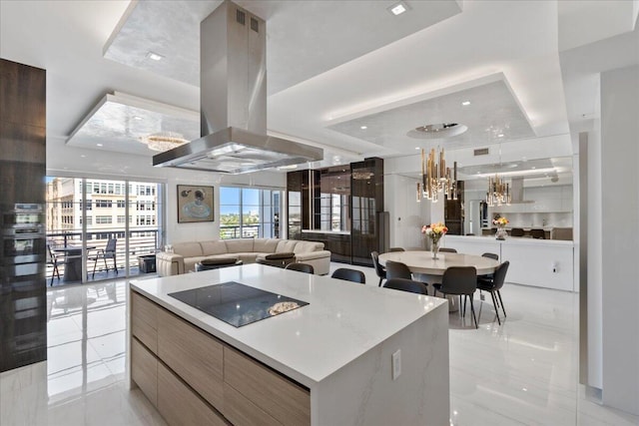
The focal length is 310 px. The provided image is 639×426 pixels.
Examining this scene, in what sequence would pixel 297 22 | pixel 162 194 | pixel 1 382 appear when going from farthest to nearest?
pixel 162 194 → pixel 1 382 → pixel 297 22

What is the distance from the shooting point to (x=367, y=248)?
8414 mm

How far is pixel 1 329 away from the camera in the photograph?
2855mm

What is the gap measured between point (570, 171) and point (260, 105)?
637 cm

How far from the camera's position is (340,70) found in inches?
130

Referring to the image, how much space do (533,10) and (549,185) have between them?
5.18m

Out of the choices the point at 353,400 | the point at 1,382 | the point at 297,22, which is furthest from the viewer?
the point at 1,382

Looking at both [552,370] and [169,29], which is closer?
[169,29]

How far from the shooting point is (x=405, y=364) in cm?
155

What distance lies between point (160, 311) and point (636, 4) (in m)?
3.38

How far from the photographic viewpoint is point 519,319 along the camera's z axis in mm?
4105

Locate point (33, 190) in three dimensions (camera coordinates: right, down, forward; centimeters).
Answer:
(-283, -23, 304)

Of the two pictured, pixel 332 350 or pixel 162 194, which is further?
pixel 162 194

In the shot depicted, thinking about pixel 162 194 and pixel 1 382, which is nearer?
pixel 1 382

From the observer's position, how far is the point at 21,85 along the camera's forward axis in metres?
3.02

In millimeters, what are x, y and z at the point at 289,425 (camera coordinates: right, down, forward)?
(-115, 804, 1160)

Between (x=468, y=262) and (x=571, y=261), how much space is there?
8.95 ft

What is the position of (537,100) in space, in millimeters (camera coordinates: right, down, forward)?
(2895, -1497, 4070)

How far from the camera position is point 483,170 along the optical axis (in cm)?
674

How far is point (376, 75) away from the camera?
3391 millimetres

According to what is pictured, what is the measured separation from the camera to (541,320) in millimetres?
4062

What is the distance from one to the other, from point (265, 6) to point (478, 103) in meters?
2.84

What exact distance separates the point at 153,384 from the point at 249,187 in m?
7.59
